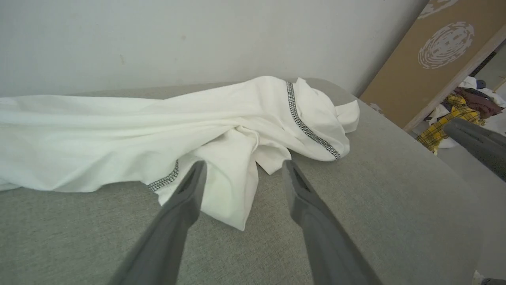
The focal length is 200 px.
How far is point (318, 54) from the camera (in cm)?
60.9
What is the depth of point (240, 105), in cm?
22.2
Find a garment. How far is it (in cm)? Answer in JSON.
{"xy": [158, 130], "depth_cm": 18.4}
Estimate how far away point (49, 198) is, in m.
0.145
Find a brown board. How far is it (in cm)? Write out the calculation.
Position in the image: (431, 59)
Opposite edges: (410, 28), (458, 73)
Apparent span = √((458 - 410)² + (73 - 28)²) = 66 px
Actual span ≈ 21.7 cm
Distance = focal length · actual span / apparent span = 200 · 21.7 / 66 = 65.8 cm
